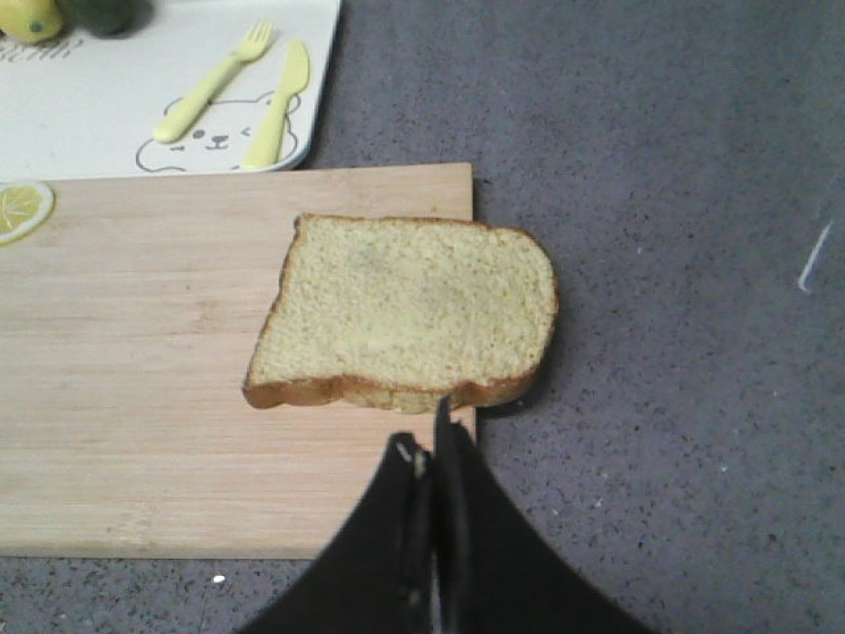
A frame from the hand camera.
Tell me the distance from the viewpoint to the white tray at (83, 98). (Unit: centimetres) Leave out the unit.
51.8

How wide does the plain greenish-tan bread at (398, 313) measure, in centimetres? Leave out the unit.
14.0

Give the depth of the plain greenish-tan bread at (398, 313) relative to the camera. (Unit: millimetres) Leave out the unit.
316

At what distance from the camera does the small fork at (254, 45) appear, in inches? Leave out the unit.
21.1

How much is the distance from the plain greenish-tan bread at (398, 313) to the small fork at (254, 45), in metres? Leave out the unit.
0.332

